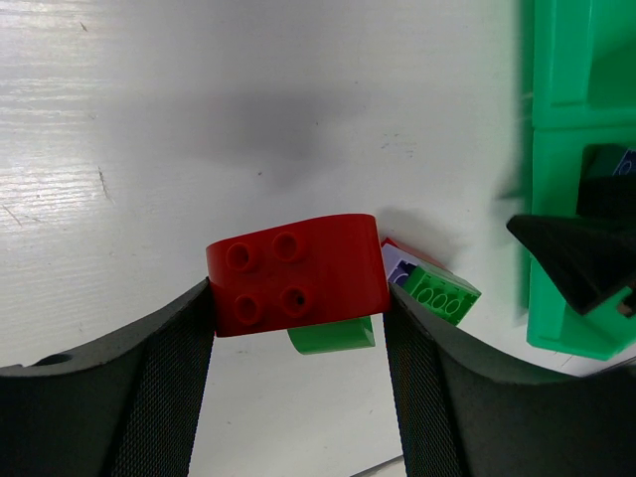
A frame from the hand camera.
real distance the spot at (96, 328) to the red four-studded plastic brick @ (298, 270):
0.178 m
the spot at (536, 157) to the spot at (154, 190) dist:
0.250 m
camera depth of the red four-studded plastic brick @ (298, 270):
0.117 m
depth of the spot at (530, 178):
0.313 m
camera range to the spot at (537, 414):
0.049 m
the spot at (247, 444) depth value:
0.343 m
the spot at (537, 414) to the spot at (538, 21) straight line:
0.260 m
